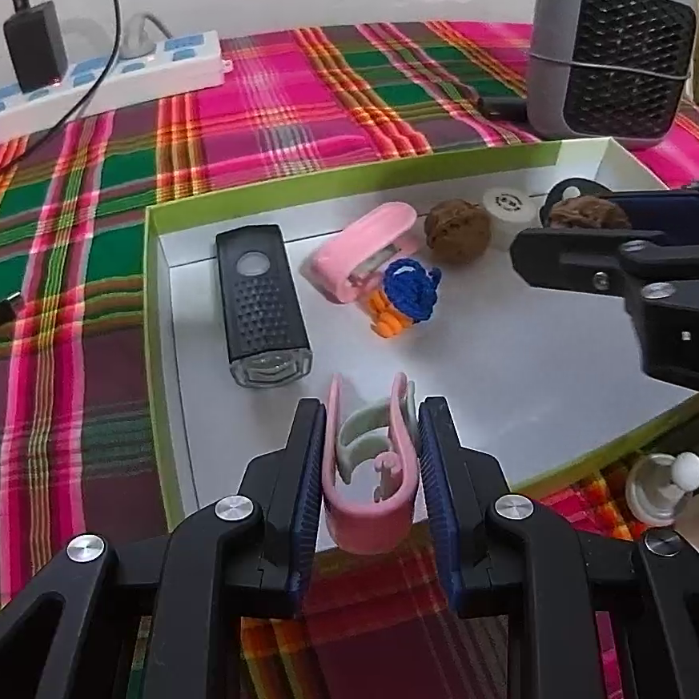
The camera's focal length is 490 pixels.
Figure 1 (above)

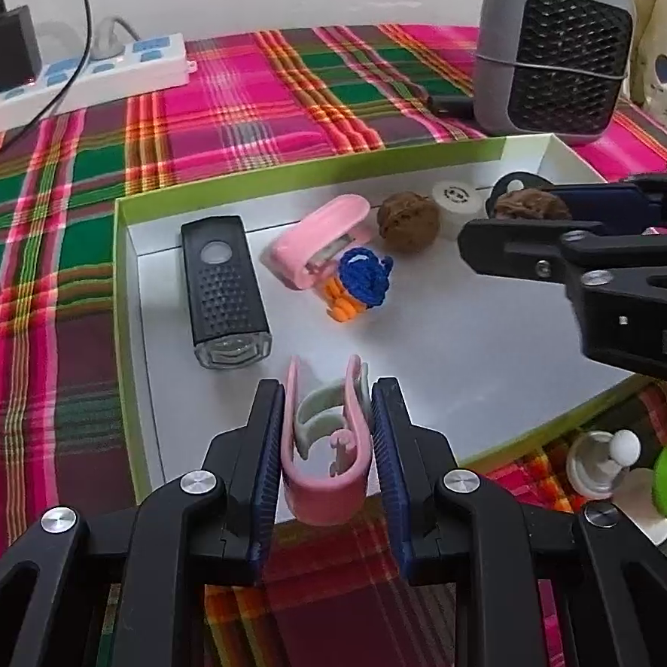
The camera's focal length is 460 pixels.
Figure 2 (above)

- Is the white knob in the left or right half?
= right
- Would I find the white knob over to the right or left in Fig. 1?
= right
